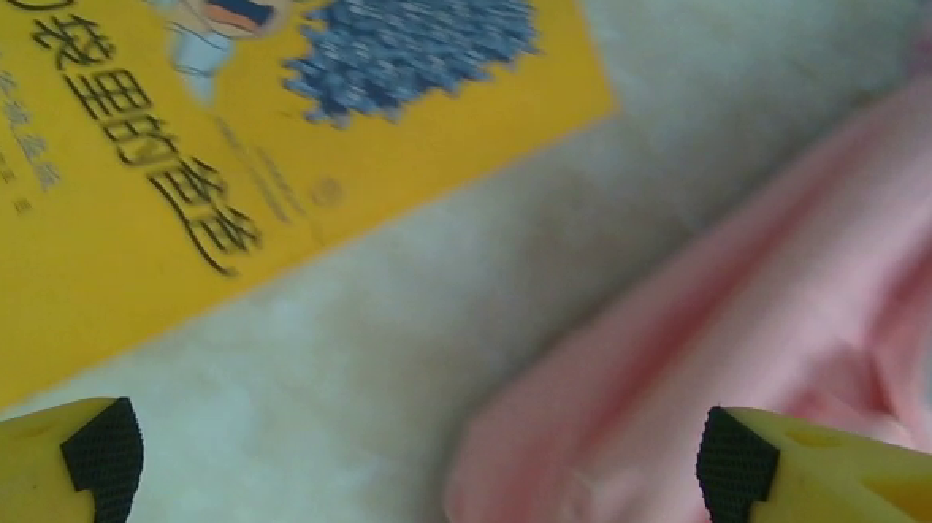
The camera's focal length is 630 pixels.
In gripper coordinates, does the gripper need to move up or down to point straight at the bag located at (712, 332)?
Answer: down
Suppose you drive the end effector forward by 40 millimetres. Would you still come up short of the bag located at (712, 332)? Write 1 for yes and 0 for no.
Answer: 1
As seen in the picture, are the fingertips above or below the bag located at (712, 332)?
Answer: below
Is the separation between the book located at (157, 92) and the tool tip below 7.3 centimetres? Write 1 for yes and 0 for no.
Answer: 0
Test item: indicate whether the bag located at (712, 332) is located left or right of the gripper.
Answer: right
